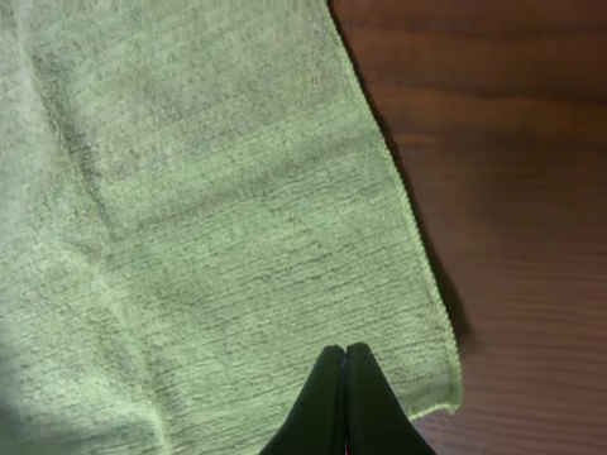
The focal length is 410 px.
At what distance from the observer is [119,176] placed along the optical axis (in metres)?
0.23

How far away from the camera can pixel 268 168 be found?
0.20 m

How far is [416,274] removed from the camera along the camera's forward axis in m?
0.18

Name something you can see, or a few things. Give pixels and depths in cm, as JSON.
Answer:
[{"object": "flat cloth", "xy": [168, 188], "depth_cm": 21.7}]

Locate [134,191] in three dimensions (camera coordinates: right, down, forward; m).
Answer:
(-0.087, -0.019, 0.222)

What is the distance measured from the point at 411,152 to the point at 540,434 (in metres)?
0.14

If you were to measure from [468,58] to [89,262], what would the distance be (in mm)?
218

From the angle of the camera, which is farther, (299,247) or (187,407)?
(187,407)

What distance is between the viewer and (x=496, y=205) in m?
0.17

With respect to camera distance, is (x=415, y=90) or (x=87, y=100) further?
(x=87, y=100)

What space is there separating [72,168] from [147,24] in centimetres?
8.6

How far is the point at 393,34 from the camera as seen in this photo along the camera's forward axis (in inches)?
7.19

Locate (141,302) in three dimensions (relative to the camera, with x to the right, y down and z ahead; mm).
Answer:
(-85, 40, 224)

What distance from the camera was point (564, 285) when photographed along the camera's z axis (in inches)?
6.54

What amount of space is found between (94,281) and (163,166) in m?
0.07

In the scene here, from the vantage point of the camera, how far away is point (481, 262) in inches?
6.91

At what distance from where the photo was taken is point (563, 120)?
164mm

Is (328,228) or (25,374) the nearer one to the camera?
(328,228)
